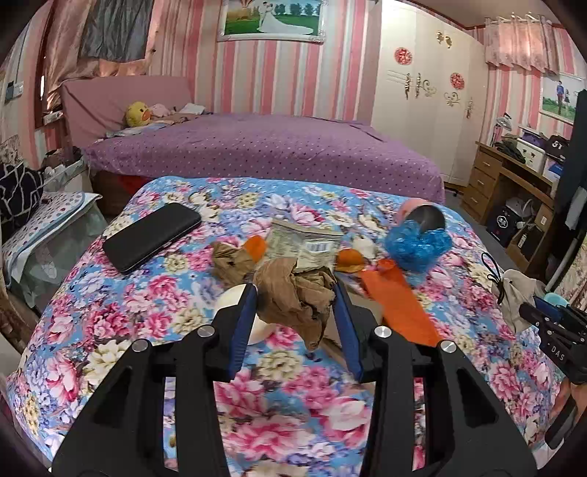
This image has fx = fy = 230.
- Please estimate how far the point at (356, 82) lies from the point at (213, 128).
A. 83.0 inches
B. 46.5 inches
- A
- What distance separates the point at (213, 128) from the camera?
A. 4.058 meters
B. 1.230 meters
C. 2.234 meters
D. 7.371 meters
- B
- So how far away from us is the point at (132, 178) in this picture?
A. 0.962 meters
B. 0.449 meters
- A
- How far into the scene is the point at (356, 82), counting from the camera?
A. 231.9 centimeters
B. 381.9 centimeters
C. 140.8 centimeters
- A
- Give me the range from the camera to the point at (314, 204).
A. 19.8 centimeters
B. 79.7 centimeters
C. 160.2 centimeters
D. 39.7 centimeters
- D
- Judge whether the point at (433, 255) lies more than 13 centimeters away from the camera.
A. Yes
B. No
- A
